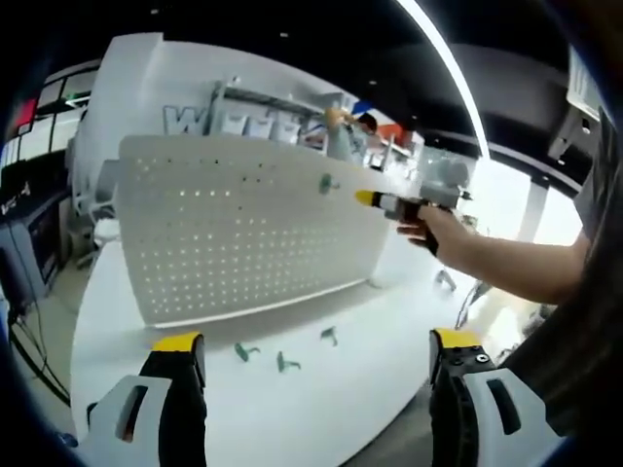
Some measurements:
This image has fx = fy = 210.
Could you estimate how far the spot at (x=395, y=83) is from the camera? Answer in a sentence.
From where the picture was taken, the spot at (x=395, y=83) is about 2.41 metres away.
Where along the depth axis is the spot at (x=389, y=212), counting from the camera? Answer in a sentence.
In this image, the depth of the spot at (x=389, y=212) is roughly 0.31 metres.
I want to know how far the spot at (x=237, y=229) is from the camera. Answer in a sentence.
From the viewpoint of this photo, the spot at (x=237, y=229) is 0.35 metres away.
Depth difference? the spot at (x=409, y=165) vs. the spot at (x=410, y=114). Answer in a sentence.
The range offset of the spot at (x=409, y=165) beyond the spot at (x=410, y=114) is 1.04 metres.
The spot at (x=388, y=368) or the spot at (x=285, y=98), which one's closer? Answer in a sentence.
Of the spot at (x=285, y=98) and the spot at (x=388, y=368), the one in front from the camera's view is the spot at (x=388, y=368).
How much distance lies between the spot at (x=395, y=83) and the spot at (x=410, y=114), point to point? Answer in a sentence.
Going straight from the spot at (x=395, y=83) to the spot at (x=410, y=114) covers 1.20 metres.
